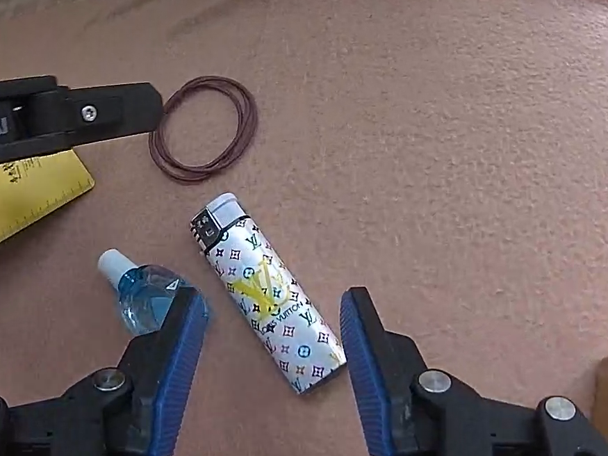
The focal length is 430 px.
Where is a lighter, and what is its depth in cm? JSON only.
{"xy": [269, 297], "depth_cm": 15.0}
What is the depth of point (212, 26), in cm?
21.7
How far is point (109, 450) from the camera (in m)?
0.06
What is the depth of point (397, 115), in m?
0.17
